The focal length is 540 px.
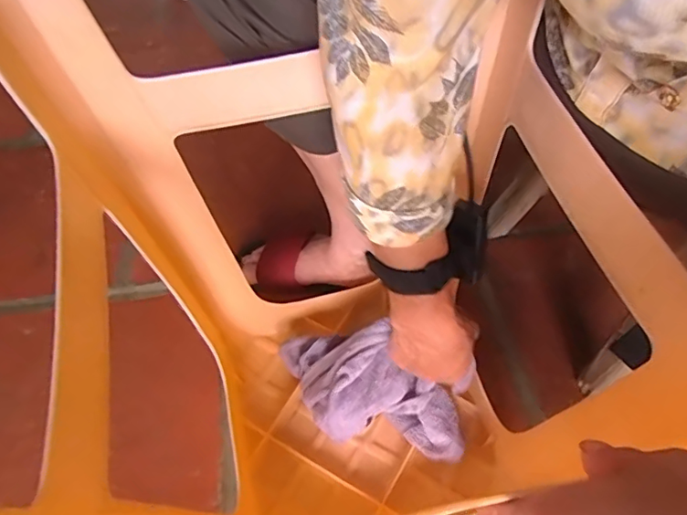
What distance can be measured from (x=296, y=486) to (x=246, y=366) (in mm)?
155

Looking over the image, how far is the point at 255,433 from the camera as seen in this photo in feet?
1.945

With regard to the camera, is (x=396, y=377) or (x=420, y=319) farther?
(x=396, y=377)

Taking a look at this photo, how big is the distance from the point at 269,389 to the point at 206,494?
0.129 meters

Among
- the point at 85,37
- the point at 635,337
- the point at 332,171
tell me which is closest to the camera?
the point at 85,37

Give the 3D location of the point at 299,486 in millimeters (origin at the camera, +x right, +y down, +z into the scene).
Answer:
(-47, 241, 567)

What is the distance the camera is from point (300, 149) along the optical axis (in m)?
0.550

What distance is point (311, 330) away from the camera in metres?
0.679

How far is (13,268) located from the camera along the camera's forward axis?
80.5cm

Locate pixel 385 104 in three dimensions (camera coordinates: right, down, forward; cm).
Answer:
(2.4, -9.0, 31.7)

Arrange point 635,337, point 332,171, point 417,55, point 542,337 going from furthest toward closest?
1. point 542,337
2. point 332,171
3. point 635,337
4. point 417,55

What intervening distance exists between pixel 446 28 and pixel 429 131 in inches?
2.92

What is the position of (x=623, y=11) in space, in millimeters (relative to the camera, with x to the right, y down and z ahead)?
(109, -96, 210)

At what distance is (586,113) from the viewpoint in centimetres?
33.8

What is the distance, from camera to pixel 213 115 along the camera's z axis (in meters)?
0.416

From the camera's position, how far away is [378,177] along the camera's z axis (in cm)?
35.2

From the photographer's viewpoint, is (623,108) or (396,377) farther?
(396,377)

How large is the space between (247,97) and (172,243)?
7.54 inches

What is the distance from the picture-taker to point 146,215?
0.499 m

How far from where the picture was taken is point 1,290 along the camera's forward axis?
31.26 inches

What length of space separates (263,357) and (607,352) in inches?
15.58

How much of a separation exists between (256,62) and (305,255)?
1.033 feet

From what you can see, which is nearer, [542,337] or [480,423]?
[480,423]
